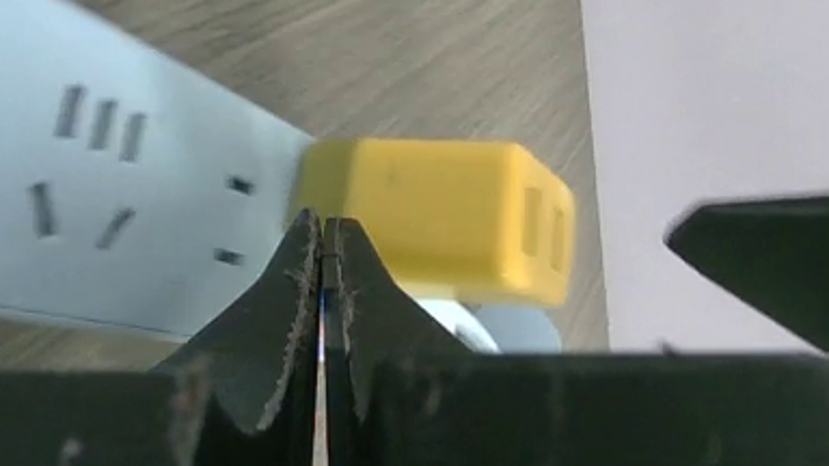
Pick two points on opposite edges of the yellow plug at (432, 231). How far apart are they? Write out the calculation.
Real span ≈ 2.8 cm
Edge pixels: (430, 296), (437, 141)
Span in the image = √((437 − 430)² + (296 − 141)²) = 155 px
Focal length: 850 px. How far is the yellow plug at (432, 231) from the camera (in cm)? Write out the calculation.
Depth = focal length × real span ÷ span in the image = 850 × 2.8 ÷ 155 = 15.4 cm
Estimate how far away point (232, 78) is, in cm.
19.5
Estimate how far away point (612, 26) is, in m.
0.50
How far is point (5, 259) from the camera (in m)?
0.11
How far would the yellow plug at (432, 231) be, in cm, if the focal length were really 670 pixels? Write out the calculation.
Depth = focal length × real span ÷ span in the image = 670 × 2.8 ÷ 155 = 12.1 cm
